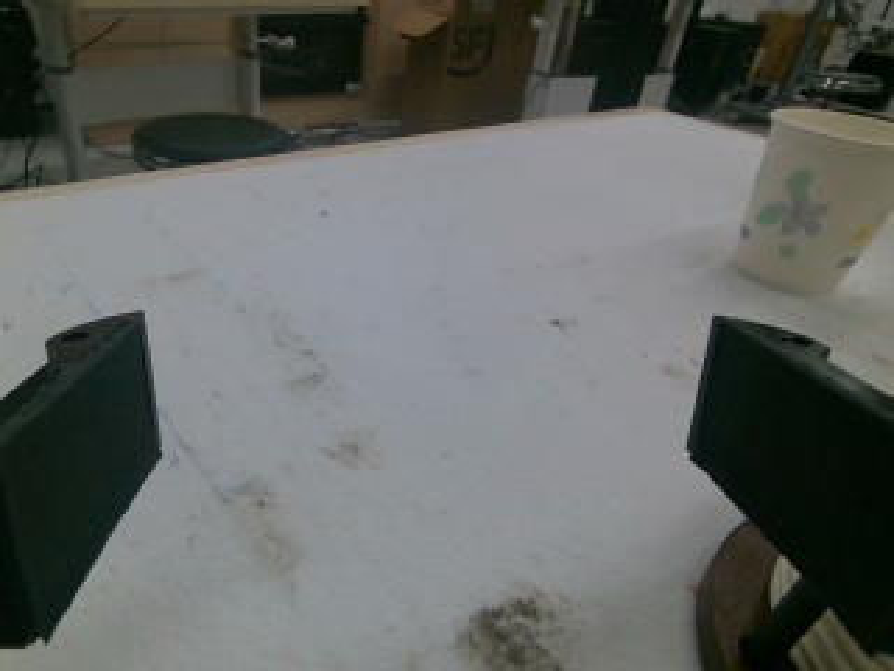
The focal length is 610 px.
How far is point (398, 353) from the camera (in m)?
0.239
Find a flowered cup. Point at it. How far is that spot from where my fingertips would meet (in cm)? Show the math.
Where the fingertips would meet: at (423, 368), depth ≈ 11.2 cm
Flowered cup: at (831, 199), depth ≈ 28.6 cm
Ahead = object depth - fingertip depth = 28.6 - 11.2 = 17.4 cm
Right of the fingertips ≈ 21.1 cm
Down from the fingertips ≈ -7.0 cm
Total distance = sqrt(ahead^2 + right^2 + down^2) = sqrt(17.4^2 + 21.1^2 + (-7.0)^2) = 28.2 cm
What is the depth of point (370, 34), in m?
2.562
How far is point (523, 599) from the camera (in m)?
0.149
